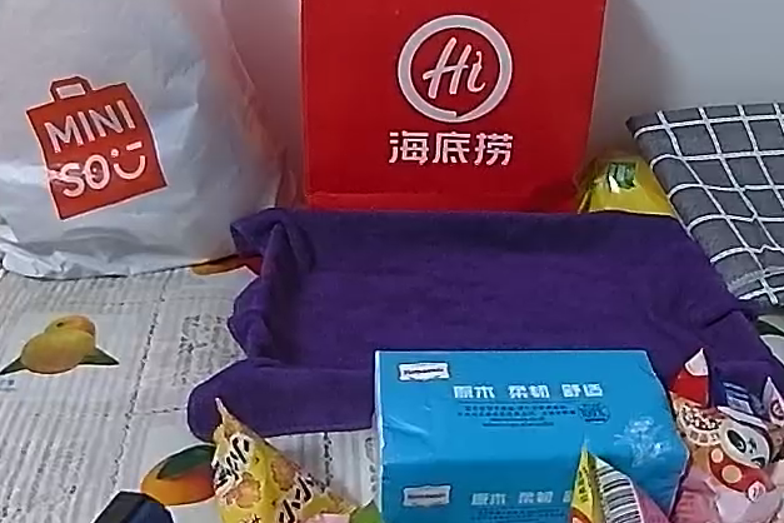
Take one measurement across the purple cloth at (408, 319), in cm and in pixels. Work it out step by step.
Actual size ≈ 34.8 cm
Opposite edges: (229, 324), (742, 312)
Apparent size = sqrt((742 - 229)^2 + (324 - 312)^2) = 513 px
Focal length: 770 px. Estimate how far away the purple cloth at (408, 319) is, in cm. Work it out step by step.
Depth = focal length * actual size / apparent size = 770 * 34.8 / 513 = 52.2 cm
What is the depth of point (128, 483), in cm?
37.9
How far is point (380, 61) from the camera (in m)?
0.538
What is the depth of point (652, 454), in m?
0.370
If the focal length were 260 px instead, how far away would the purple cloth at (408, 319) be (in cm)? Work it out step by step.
Depth = focal length * actual size / apparent size = 260 * 34.8 / 513 = 17.6 cm
